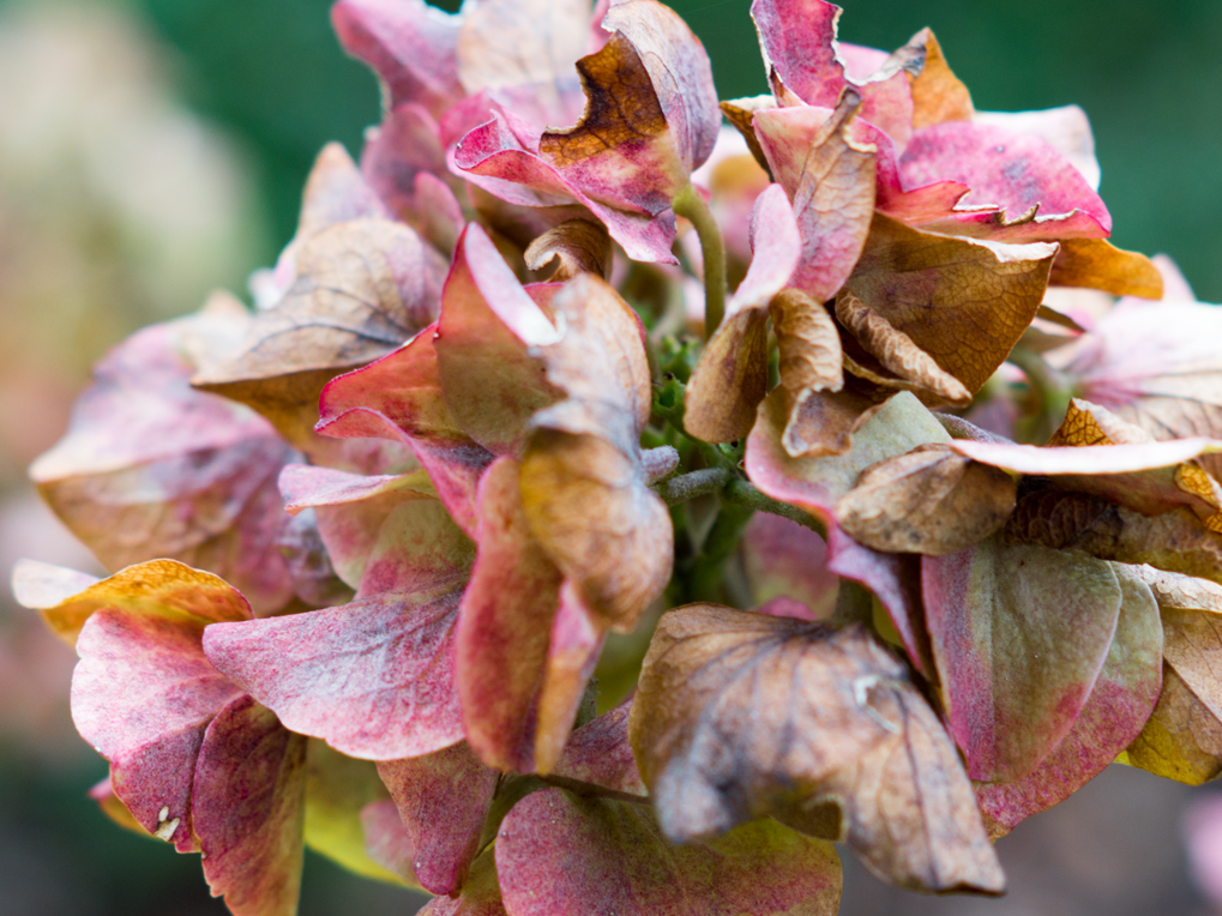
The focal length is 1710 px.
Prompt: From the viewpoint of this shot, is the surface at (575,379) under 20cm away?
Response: yes

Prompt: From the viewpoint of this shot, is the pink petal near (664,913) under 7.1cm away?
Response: no

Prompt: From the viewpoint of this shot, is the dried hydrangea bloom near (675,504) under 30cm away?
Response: yes

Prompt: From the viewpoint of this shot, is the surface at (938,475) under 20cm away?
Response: yes

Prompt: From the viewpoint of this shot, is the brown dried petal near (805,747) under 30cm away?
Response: yes

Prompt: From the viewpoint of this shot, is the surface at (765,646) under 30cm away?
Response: yes

